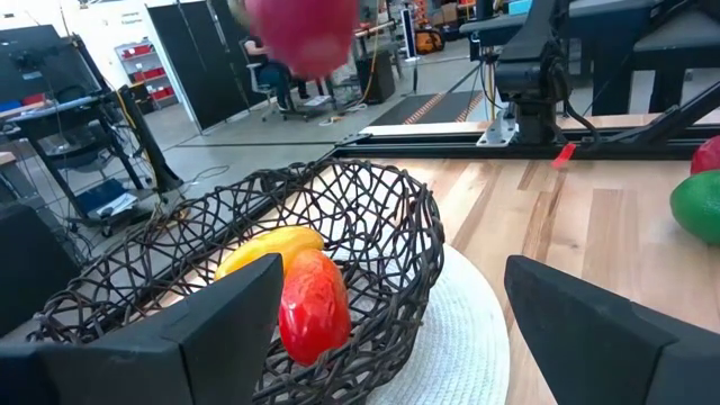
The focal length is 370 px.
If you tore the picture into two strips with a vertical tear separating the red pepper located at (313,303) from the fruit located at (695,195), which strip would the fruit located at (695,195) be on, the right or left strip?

Right

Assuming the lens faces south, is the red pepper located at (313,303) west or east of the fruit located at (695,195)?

East

